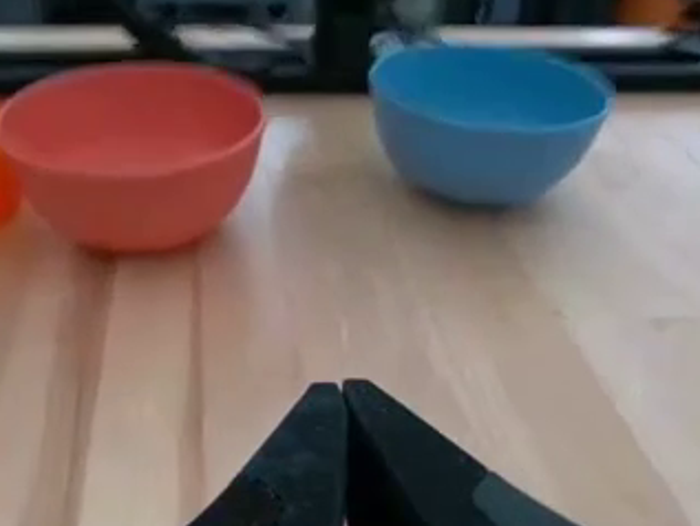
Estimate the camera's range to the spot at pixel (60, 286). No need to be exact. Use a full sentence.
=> In camera coordinates, the spot at pixel (60, 286) has a depth of 367 millimeters.
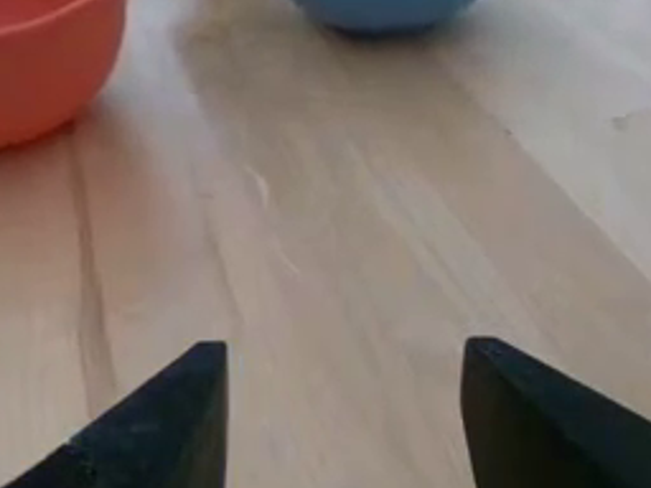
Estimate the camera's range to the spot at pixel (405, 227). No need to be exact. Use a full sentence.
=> In camera coordinates, the spot at pixel (405, 227) has a depth of 322 millimeters.
